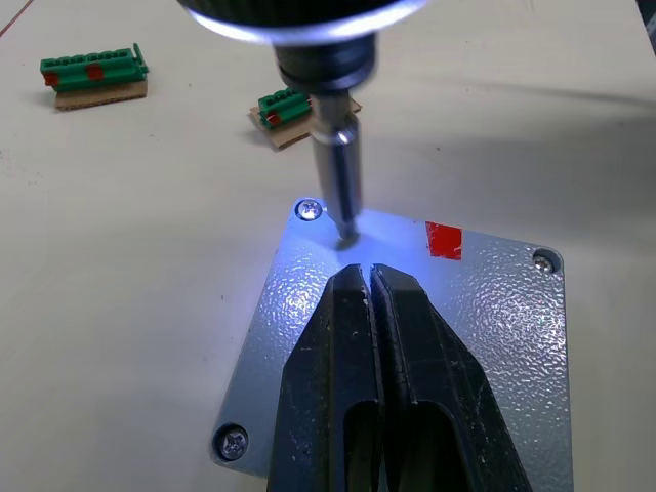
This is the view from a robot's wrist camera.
- The spot at <334, 84> and the lid at pixel <502, 333>: which of them is farther from the lens?
- The lid at pixel <502, 333>
- Compute the norm of the vector from the spot at <438, 185> to the lid at pixel <502, 333>. (in centimeters)
- 9.7 cm
- From where this photo was taken, how far away is the corner screw at pixel <309, 210>? (in centimeters)
- 11.1 cm
- From where the camera sits, does the spot at <427, 250> lie nearer than the spot at <292, 425>?
- No
- How far is the spot at <325, 254> from me, looking through this camera? (in centimeters)
- 10.4 cm
- What's the distance from my viewpoint to the spot at <438, 185>? (in centimeters)
- 17.8 cm
